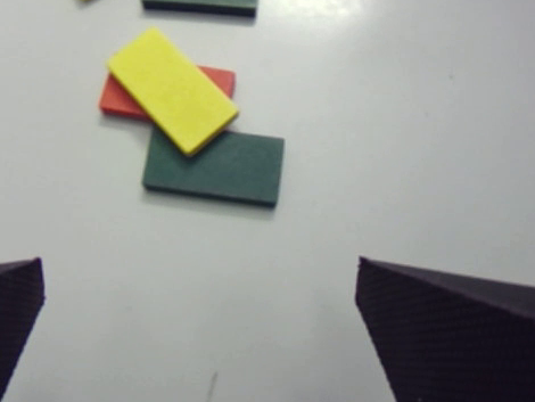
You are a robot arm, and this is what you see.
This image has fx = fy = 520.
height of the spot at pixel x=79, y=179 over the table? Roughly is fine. 0 centimetres
